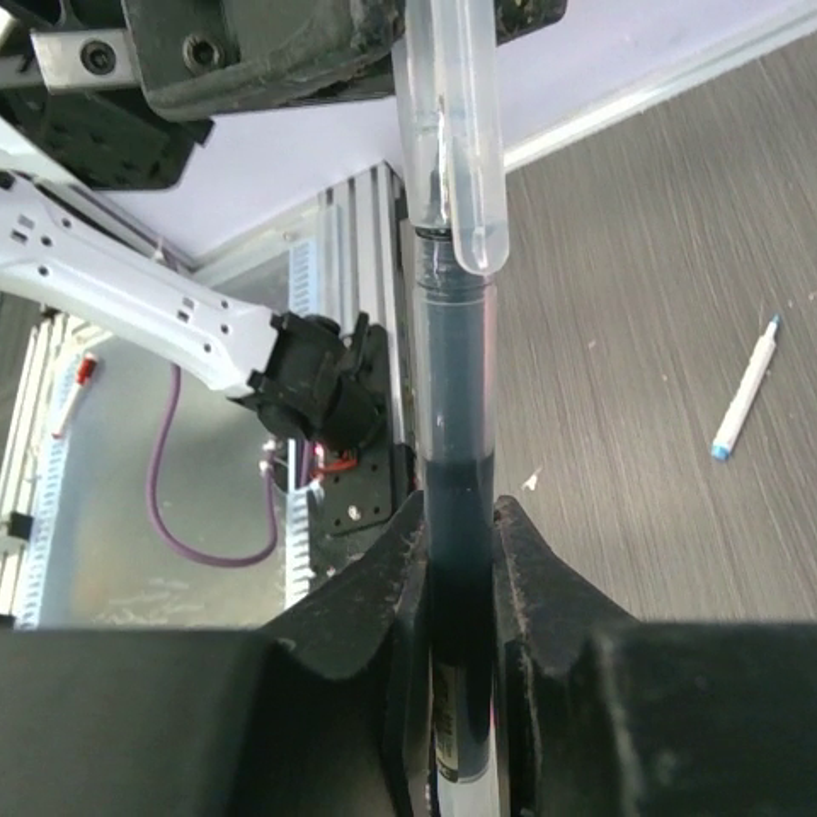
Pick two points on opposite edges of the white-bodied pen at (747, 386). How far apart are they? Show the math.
True span: about 11.4 cm
Endpoints: (716, 459), (779, 315)
Span in pixels = sqrt((779 - 716)^2 + (459 - 315)^2) = 157 px
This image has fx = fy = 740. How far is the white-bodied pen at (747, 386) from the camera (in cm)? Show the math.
Distance = focal length * true span / span in pixels = 740 * 11.4 / 157 = 53.7 cm
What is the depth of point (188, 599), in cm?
68.9
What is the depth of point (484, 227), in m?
0.08
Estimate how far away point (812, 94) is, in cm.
58.8
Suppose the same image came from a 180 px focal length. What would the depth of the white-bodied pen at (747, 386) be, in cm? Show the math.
Distance = focal length * true span / span in pixels = 180 * 11.4 / 157 = 13.1 cm
